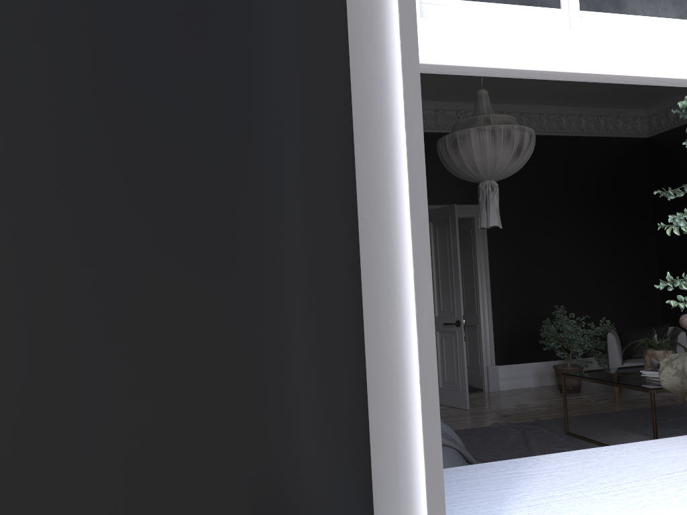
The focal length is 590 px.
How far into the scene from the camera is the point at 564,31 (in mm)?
1342

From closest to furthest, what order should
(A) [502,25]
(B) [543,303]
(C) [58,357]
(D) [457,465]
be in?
(C) [58,357] → (A) [502,25] → (D) [457,465] → (B) [543,303]

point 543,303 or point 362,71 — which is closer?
point 362,71

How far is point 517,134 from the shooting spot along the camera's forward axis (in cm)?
451

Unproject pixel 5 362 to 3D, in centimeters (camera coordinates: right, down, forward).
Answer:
(-57, 16, 100)

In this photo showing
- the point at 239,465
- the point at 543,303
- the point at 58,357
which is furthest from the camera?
the point at 543,303

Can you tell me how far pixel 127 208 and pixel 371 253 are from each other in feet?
1.47

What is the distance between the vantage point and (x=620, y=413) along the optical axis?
6186mm

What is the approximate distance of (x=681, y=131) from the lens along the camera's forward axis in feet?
27.4

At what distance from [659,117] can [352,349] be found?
9.12m

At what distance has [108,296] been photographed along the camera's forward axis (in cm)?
105

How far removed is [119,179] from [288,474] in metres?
0.62

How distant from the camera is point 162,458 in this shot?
106 cm

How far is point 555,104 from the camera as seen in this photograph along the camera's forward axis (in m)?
8.32

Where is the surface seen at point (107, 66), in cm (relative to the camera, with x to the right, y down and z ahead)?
(-42, -37, 107)

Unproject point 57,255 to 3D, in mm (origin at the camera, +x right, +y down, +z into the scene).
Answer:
(-496, -24, 1032)

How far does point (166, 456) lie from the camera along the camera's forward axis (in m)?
1.06

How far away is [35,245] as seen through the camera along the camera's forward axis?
3.35ft

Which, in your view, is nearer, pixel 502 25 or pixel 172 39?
pixel 172 39

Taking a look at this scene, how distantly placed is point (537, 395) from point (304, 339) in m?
6.97

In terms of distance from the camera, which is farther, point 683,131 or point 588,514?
point 683,131

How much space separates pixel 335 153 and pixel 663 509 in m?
0.95

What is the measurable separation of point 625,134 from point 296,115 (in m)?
8.93
